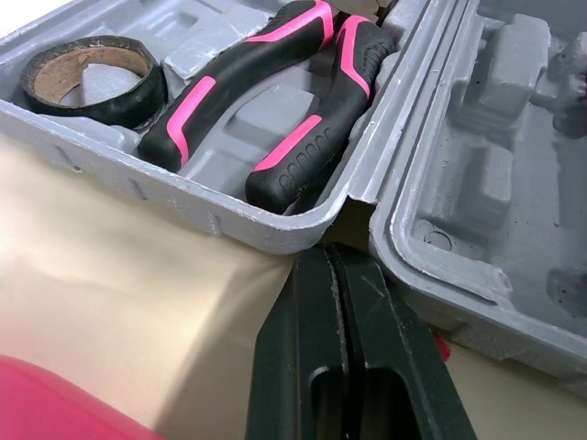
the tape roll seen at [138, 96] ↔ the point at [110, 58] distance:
3 centimetres
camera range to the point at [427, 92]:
11 centimetres
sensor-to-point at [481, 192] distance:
10 centimetres
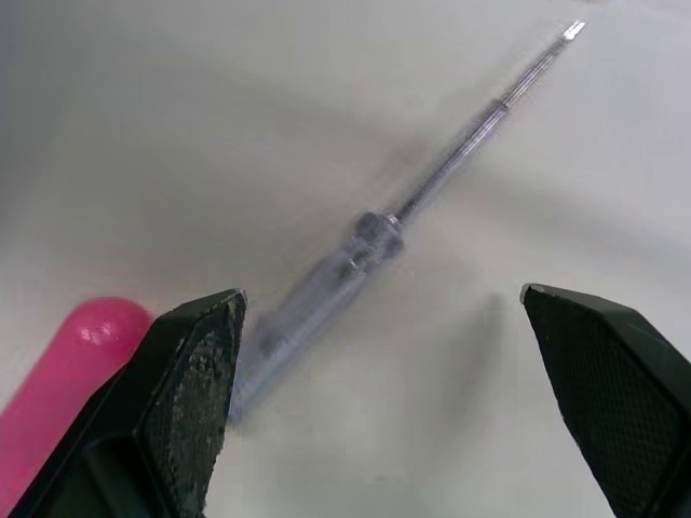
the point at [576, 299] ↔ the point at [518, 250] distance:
2 centimetres
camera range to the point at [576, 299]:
8 centimetres
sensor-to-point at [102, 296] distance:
10 centimetres
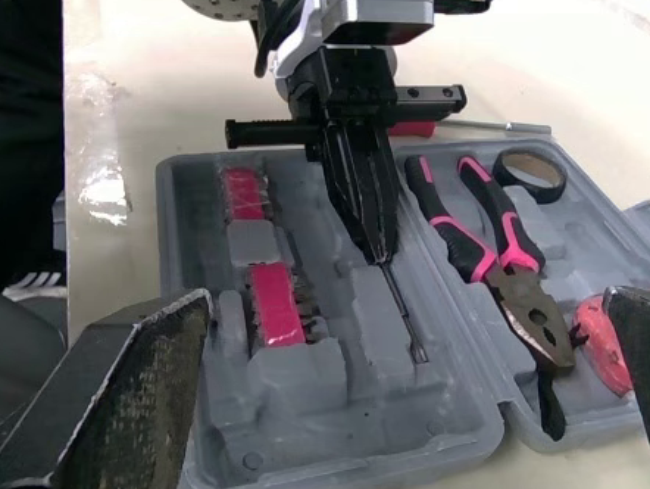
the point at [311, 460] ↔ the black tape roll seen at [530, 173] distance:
22 centimetres
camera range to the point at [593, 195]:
33 centimetres
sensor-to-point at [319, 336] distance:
24 centimetres
